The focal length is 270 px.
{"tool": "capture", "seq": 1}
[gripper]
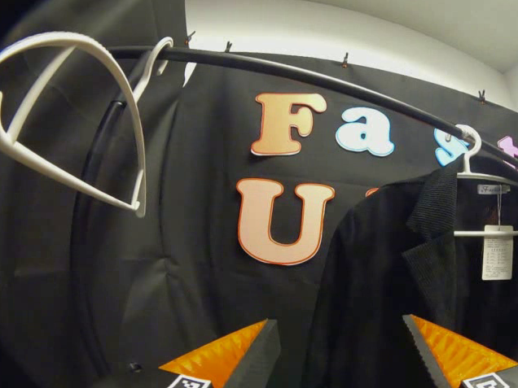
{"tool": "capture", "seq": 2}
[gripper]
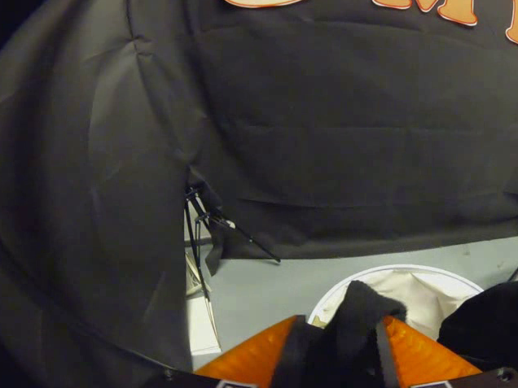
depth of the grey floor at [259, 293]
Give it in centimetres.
90.6
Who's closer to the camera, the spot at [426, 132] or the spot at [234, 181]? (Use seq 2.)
spot at [426, 132]
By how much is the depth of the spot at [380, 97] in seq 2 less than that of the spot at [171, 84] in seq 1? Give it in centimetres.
29.1
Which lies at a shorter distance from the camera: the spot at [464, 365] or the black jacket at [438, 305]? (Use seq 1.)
spot at [464, 365]
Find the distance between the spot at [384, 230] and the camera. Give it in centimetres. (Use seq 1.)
34.2
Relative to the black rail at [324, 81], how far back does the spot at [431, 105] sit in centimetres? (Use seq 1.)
60.8
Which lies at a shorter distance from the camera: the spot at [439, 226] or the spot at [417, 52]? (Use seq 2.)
spot at [417, 52]
